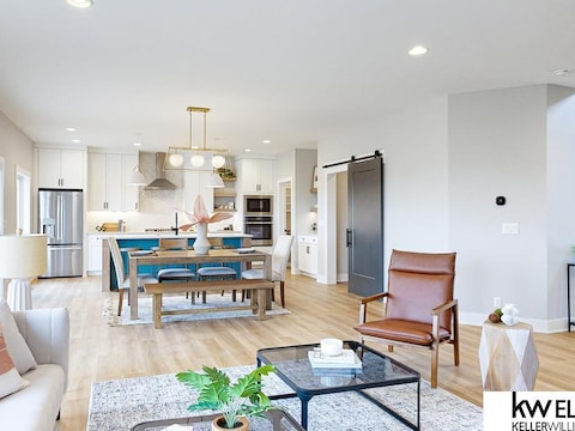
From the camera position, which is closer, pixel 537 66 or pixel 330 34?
pixel 330 34

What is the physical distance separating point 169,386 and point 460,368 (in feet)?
7.58

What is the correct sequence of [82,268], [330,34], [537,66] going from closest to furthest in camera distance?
1. [330,34]
2. [537,66]
3. [82,268]

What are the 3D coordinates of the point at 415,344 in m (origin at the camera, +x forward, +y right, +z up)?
(3.25, 0.92, -0.93)

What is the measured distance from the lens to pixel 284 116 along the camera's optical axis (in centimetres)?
622

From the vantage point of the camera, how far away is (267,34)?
3.34 m

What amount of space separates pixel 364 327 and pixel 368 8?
230cm

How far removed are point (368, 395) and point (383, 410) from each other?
0.57 feet

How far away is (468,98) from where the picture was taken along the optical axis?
5.15m

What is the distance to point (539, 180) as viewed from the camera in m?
4.93

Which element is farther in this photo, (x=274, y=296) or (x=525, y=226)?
(x=274, y=296)

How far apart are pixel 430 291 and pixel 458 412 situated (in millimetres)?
1152

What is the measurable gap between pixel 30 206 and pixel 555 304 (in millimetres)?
8277

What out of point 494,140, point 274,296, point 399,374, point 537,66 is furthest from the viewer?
point 274,296

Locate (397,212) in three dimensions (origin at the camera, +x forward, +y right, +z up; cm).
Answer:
(602, 146, 4)

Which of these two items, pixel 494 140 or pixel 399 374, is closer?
pixel 399 374

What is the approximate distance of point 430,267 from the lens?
155 inches

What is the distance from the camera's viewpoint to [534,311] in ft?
16.3

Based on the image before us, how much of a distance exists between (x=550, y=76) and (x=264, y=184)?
6343 millimetres

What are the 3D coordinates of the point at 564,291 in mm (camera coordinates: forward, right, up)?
(5057, 3026, -835)

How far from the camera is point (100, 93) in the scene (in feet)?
15.8

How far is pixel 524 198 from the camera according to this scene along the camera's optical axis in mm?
4994

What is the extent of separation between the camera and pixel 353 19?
3.13 meters
